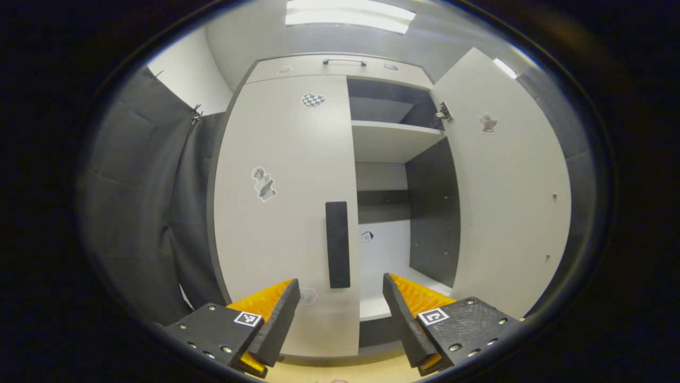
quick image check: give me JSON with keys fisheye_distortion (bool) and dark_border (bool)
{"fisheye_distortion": true, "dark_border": true}
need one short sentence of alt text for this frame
Wrist-camera view of a gripper in front of a light-coloured cabinet with one door open.
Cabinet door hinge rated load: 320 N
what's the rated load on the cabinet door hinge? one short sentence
The cabinet door hinge is rated for 320 N.
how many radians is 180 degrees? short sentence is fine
180 degrees is pi radians, about 3.14.
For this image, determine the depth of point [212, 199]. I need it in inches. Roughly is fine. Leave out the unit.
10
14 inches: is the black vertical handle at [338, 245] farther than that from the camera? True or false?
False
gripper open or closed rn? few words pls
Open, with a gap between fingers
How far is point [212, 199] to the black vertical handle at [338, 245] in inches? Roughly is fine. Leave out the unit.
10
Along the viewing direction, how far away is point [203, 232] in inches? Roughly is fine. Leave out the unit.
24
